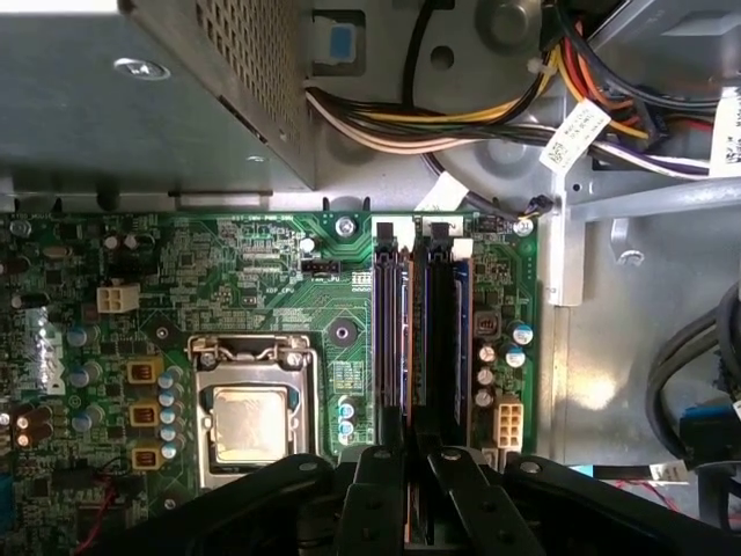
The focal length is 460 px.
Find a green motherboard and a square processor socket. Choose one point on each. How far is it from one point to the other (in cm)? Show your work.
Green motherboard: at (183, 350), depth ≈ 19.0 cm
Square processor socket: at (250, 414), depth ≈ 18.8 cm
Gap in the image plane ≈ 3.9 cm
Depth gap = 19.0 - 18.8 = 0.2 cm
Straight-line distance = sqrt(gap in the image plane^2 + depth gap^2) = sqrt(3.9^2 + 0.2^2) = 3.9 cm
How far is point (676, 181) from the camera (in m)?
0.184
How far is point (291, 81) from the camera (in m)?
0.137
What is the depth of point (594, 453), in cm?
21.3
